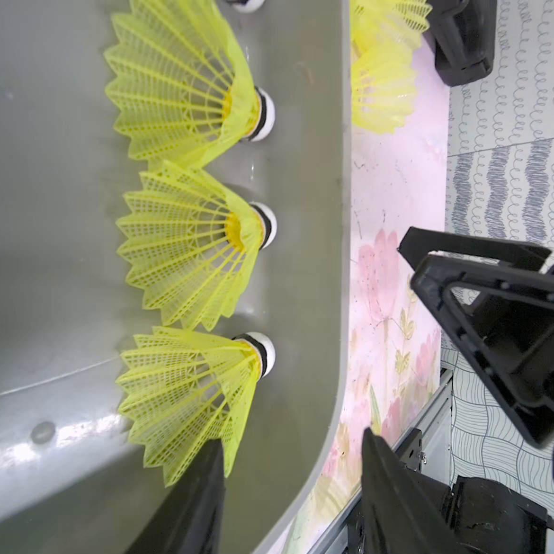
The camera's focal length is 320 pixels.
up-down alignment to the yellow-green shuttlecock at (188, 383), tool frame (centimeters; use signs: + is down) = 3
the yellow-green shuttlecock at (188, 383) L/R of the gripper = left
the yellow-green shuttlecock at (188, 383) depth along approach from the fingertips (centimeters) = 6
